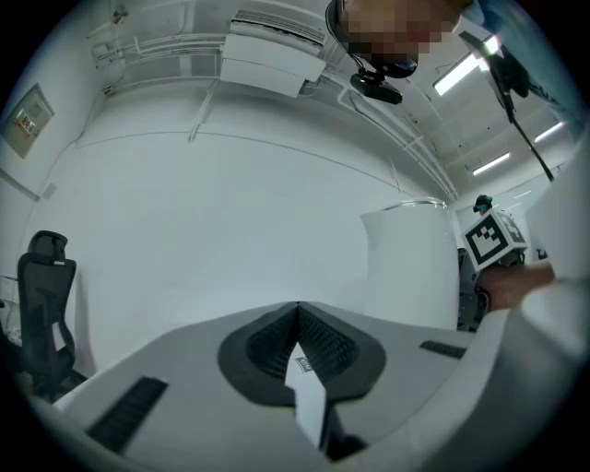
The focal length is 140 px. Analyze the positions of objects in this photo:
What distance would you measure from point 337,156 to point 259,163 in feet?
2.758

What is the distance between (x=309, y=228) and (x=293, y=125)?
108.2 centimetres

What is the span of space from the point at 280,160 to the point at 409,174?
8.111ft

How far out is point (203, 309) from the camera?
62.3cm

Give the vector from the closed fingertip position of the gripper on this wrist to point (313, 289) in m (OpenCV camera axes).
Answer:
(0.114, 0.308, 0.770)

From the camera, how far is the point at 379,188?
4.754 ft

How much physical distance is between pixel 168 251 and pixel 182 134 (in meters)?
0.917

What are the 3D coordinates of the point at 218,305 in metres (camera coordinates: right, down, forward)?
(-0.420, 0.391, 0.659)

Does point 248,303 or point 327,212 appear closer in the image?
point 248,303

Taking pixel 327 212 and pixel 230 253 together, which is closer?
pixel 230 253

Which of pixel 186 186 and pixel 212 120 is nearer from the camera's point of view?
pixel 186 186

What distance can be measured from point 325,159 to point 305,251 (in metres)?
0.902

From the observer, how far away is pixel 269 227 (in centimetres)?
86.8

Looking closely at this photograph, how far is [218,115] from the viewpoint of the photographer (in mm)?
922

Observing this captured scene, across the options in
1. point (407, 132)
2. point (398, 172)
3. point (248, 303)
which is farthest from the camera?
point (398, 172)

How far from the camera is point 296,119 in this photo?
4.055 ft

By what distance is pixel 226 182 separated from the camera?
2.721 ft

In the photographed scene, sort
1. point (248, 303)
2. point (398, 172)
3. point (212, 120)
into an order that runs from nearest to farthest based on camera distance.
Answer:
point (248, 303)
point (212, 120)
point (398, 172)

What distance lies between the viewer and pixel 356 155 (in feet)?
4.734

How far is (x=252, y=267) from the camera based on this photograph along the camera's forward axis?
774 mm

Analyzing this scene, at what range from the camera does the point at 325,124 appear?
139.7 centimetres

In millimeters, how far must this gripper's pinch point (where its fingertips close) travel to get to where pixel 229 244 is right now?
755

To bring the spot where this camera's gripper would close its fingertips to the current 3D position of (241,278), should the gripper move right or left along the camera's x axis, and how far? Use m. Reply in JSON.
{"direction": "left", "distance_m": 0.316}

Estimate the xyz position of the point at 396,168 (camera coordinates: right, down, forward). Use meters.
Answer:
(1.634, -1.072, 1.824)

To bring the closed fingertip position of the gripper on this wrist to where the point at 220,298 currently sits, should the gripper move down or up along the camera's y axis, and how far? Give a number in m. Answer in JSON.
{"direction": "down", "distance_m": 0.297}

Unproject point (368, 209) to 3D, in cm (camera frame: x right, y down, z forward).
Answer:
(71.6, -24.5, 126.6)

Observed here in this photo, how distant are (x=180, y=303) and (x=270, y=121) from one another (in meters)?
1.604
